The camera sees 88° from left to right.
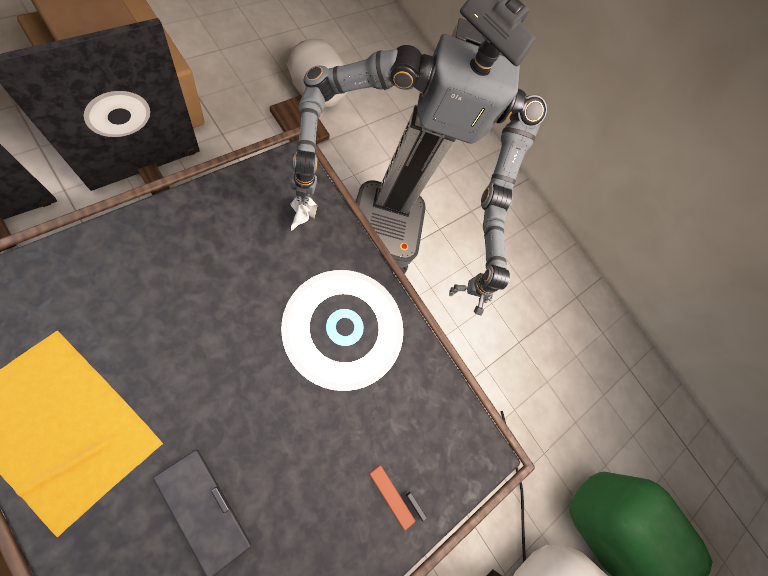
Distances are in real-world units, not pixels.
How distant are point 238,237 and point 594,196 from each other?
2.28 meters

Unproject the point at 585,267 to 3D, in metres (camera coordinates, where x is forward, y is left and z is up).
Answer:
(2.855, -1.458, 0.148)

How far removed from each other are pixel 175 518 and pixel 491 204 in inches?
55.01

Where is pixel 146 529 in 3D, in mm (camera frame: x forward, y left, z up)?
(1162, 699, -711)

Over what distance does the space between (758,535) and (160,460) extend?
11.643 feet

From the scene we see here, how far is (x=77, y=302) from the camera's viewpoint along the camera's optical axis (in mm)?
1293

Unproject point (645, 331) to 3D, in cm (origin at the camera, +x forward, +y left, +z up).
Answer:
(279.6, -185.3, -30.8)

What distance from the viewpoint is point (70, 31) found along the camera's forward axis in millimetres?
1744

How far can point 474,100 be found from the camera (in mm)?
1246

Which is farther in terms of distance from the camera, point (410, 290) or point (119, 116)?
point (119, 116)

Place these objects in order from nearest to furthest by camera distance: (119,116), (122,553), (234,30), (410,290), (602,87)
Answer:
(122,553), (410,290), (119,116), (602,87), (234,30)

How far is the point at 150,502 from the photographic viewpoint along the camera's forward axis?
46.58 inches

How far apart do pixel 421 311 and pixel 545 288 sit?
1494 mm

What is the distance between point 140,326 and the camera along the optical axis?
131.8cm

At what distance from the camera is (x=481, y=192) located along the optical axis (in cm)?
282.5

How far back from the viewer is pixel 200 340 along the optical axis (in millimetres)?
1351

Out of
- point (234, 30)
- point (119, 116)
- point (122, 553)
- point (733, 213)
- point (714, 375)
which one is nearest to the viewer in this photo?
point (122, 553)

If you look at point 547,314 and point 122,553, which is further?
point 547,314

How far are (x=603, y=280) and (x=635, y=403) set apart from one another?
33.83 inches

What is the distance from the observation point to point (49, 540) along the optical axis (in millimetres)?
1101

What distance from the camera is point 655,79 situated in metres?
2.01

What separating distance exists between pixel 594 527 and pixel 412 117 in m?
2.20
